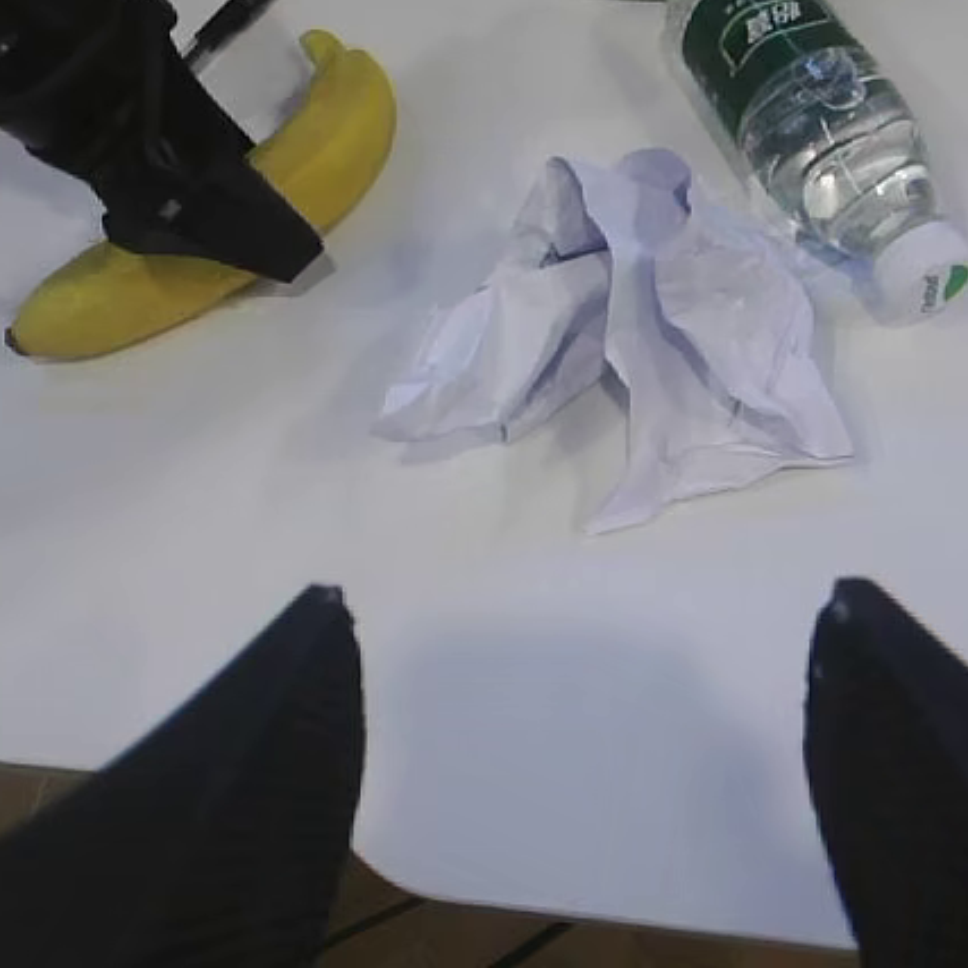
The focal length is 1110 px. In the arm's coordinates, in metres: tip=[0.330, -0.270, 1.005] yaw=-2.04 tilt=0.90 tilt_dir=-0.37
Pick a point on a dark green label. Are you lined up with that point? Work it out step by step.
Dark green label: pixel (767, 17)
Where the gripper would land if lowered vertically: (660, 821)
Gap right in the image ≈ 0.054 m
Gap up in the image ≈ 0.278 m
Image right, in the arm's axes = (cos(yaw), sin(yaw)) = (cos(-2.04), sin(-2.04)) = (-0.452, -0.892)
Image up, in the arm's axes = (-sin(yaw), cos(yaw)) = (0.892, -0.452)
Move = gap right × image right + gap up × image up = 0.054 × (-0.452, -0.892) + 0.278 × (0.892, -0.452) = (0.224, -0.174) m
New position = tip + move = (0.330, -0.270) + (0.224, -0.174) = (0.554, -0.444) m
Length of the move = √(0.224² + (-0.174)²) = 0.284 m
Lined up (within 0.02 m)? 0.284 ≥ 0.02, so no
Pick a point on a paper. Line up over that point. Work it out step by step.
Paper: pixel (624, 275)
Where the gripper would land if lowered vertically: (660, 821)
Gap right in the image ≈ -0.001 m
Gap up in the image ≈ 0.155 m
Image right, in the arm's axes = (cos(yaw), sin(yaw)) = (cos(-2.04), sin(-2.04)) = (-0.452, -0.892)
Image up, in the arm's axes = (-sin(yaw), cos(yaw)) = (0.892, -0.452)
Move = gap right × image right + gap up × image up = -0.001 × (-0.452, -0.892) + 0.155 × (0.892, -0.452) = (0.139, -0.069) m
New position = tip + move = (0.330, -0.270) + (0.139, -0.069) = (0.469, -0.339) m
Length of the move = √(0.139² + (-0.069)²) = 0.155 m
Already lined up (within 0.02 m)? 0.155 ≥ 0.02, so no
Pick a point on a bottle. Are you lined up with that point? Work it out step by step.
Bottle: pixel (826, 134)
Where the gripper would land if lowered vertically: (660, 821)
Gap right in the image ≈ 0.071 m
Gap up in the image ≈ 0.224 m
Image right, in the arm's axes = (cos(yaw), sin(yaw)) = (cos(-2.04), sin(-2.04)) = (-0.452, -0.892)
Image up, in the arm's axes = (-sin(yaw), cos(yaw)) = (0.892, -0.452)
Move = gap right × image right + gap up × image up = 0.071 × (-0.452, -0.892) + 0.224 × (0.892, -0.452) = (0.168, -0.165) m
New position = tip + move = (0.330, -0.270) + (0.168, -0.165) = (0.498, -0.435) m
Length of the move = √(0.168² + (-0.165)²) = 0.235 m
Lined up (within 0.02 m)? 0.235 ≥ 0.02, so no
